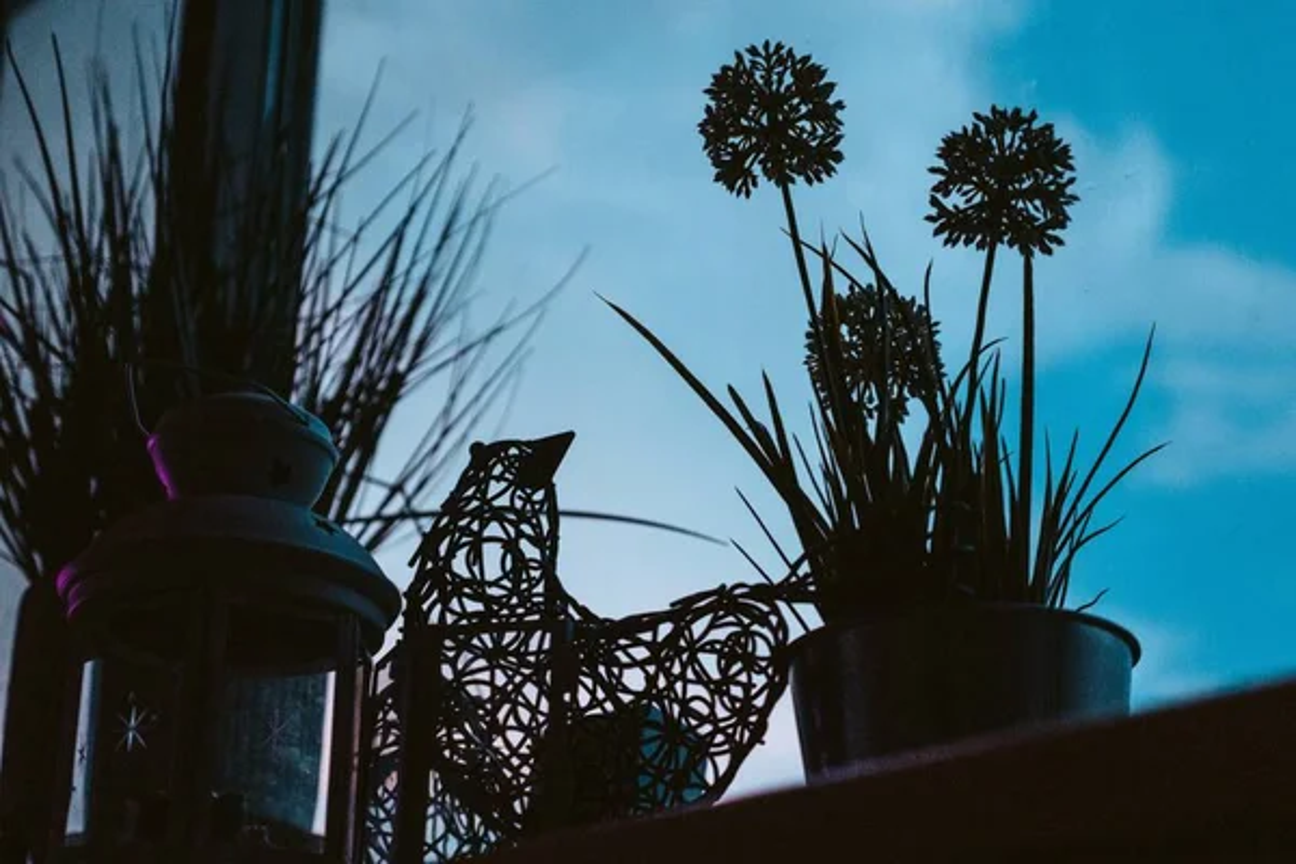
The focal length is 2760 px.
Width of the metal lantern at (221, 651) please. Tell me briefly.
roughly 11.2 cm
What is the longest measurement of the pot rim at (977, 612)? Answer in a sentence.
That's around 11.9 cm.
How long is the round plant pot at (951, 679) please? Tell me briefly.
Maybe 11.8 cm.
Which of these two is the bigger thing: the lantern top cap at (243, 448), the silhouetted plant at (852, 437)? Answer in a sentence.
The silhouetted plant is larger.
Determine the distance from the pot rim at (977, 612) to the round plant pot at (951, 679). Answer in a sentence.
The distance is about 2.5 cm.
